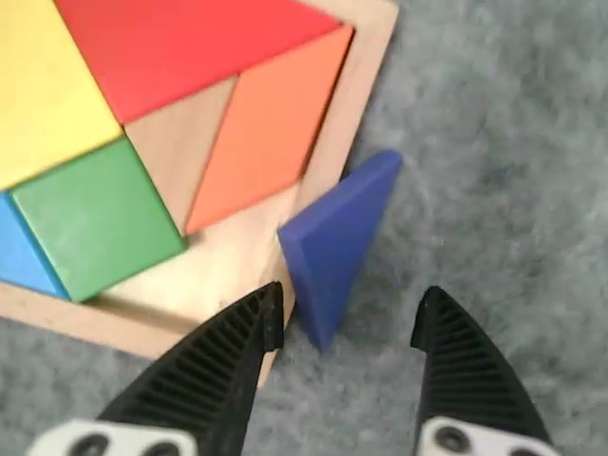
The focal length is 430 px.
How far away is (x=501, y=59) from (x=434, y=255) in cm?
6.8

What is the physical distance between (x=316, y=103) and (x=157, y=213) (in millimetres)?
59

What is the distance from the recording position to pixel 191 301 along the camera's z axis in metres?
0.139

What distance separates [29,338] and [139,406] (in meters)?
0.080

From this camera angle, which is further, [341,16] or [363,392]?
[363,392]

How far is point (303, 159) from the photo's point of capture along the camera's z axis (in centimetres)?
13.2

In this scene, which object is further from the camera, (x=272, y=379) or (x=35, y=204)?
(x=272, y=379)

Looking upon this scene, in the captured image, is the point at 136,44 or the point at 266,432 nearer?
the point at 136,44

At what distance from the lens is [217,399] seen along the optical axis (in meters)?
0.086

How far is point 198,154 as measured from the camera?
0.429 feet

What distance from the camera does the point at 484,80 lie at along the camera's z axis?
0.142 m

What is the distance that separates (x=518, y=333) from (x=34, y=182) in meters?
0.167

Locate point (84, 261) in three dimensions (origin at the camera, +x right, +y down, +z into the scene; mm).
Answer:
(-65, 12, 130)

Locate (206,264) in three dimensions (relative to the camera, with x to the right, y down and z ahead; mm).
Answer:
(-30, 13, 138)

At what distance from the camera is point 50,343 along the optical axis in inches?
5.47

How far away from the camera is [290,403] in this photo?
150 millimetres

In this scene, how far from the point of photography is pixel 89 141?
12.6 centimetres
